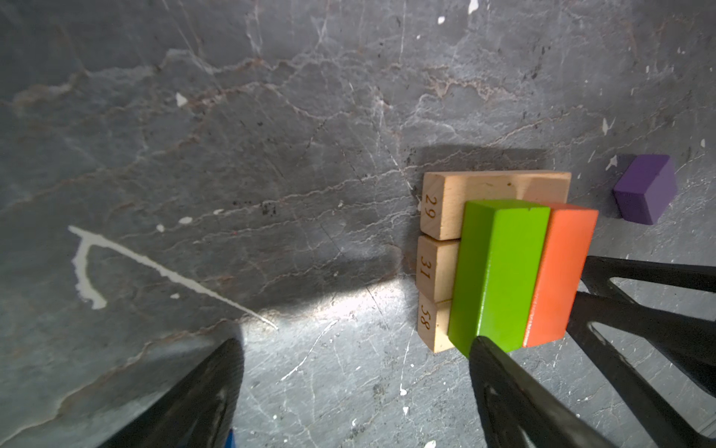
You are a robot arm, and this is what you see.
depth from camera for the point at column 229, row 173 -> 83 millimetres or so.
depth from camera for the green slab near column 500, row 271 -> 96 millimetres or so.
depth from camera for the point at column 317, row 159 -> 92 millimetres or so.
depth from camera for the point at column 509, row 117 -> 119 millimetres or so.
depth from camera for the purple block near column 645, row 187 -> 148 millimetres or so.
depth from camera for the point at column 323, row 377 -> 114 millimetres or so.
